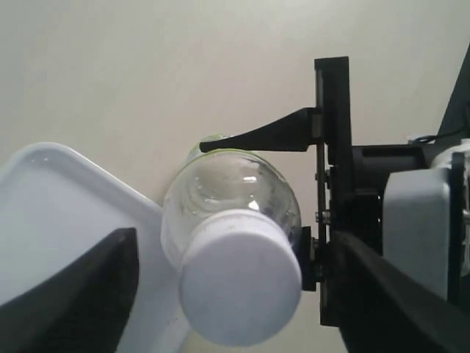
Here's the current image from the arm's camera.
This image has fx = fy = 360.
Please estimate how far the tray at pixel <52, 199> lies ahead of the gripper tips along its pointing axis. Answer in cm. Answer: 16.5 centimetres
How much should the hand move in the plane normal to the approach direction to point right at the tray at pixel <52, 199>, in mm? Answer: Left by 148 millimetres; down by 62 millimetres
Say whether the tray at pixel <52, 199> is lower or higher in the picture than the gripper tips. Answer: Higher
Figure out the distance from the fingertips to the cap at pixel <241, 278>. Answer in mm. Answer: 16 millimetres
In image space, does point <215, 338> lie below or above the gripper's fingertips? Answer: Below
